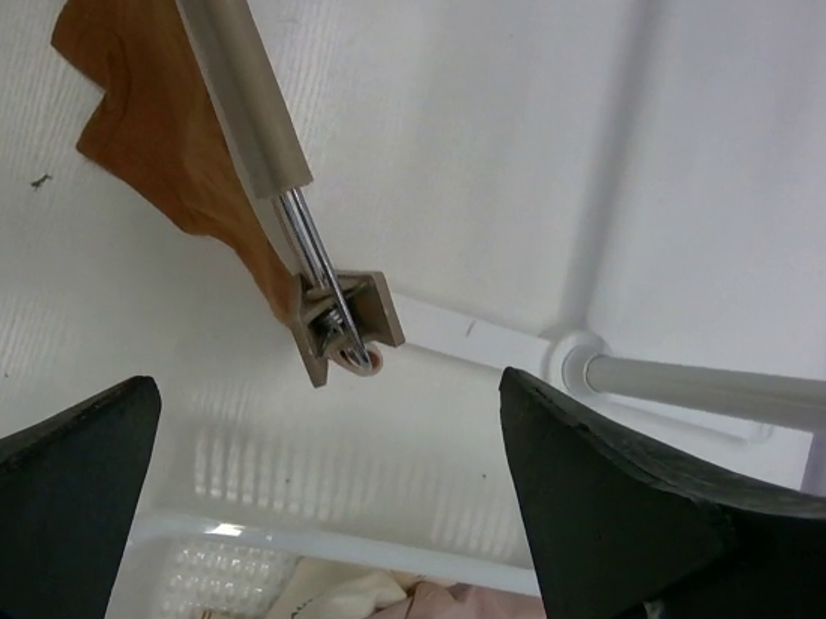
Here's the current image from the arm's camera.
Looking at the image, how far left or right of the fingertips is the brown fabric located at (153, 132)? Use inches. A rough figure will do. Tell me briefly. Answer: Something like 4 inches left.
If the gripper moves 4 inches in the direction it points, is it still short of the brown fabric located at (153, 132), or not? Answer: Yep
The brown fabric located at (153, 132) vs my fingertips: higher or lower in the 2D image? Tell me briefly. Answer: In the 2D image, the brown fabric located at (153, 132) appears higher than the fingertips.
